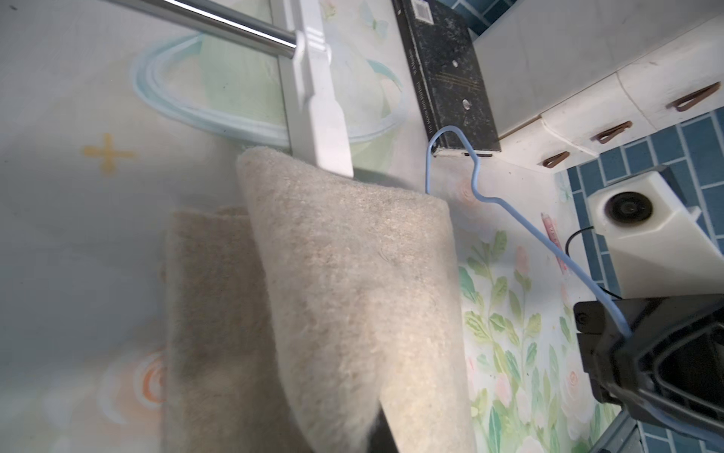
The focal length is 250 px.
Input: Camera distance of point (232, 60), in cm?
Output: 20.7 centimetres
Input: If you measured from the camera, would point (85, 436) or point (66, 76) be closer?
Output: Point (85, 436)
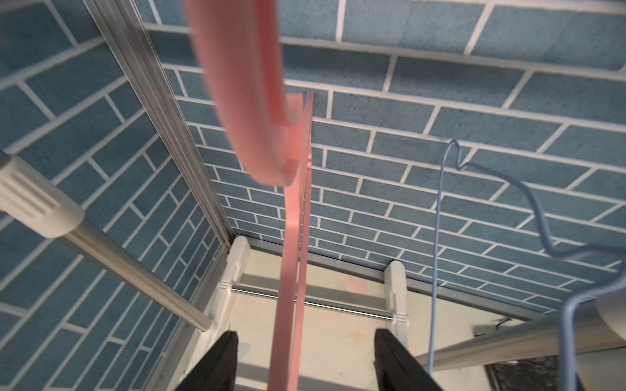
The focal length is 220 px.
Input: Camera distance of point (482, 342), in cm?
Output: 21.1 centimetres
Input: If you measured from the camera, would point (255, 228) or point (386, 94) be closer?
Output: Point (386, 94)
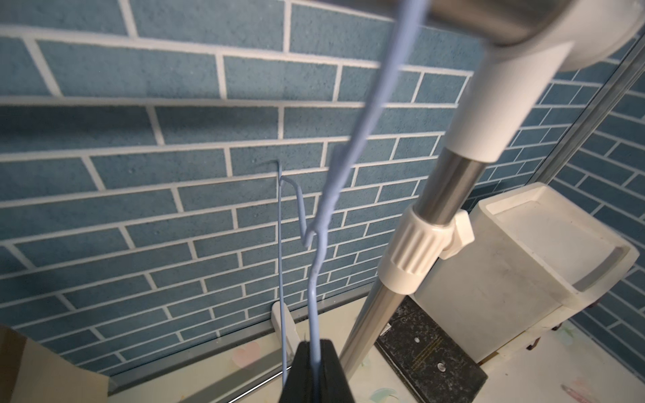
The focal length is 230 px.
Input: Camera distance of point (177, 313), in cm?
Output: 38.8 centimetres
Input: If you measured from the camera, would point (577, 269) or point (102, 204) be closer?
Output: Point (102, 204)
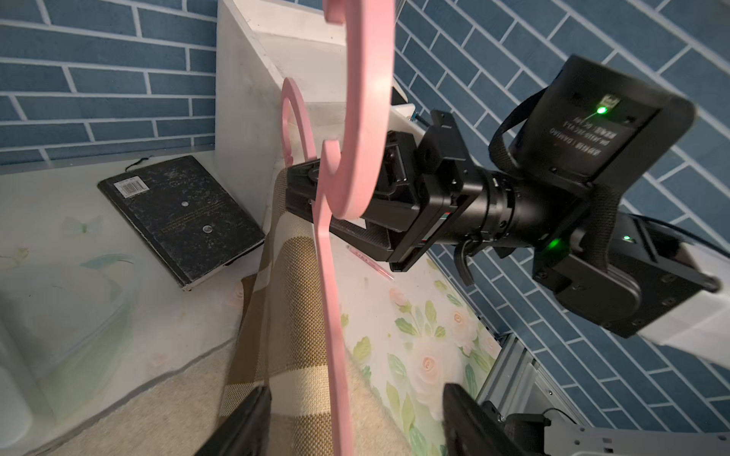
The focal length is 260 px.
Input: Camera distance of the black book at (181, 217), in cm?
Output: 41.9 centimetres
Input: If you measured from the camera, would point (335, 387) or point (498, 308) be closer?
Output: Point (335, 387)
